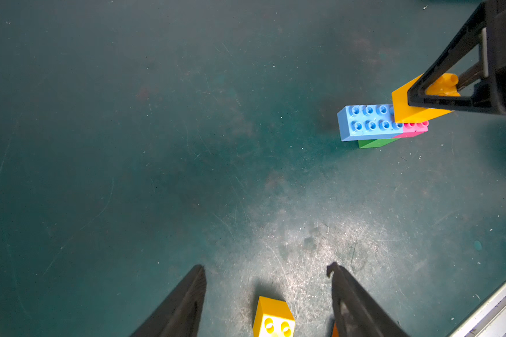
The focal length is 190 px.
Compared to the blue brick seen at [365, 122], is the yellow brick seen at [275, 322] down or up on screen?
down
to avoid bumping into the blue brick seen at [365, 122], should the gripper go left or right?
left
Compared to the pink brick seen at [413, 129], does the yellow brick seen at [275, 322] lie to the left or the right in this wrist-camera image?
left
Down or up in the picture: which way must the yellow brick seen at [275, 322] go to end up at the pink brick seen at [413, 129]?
up
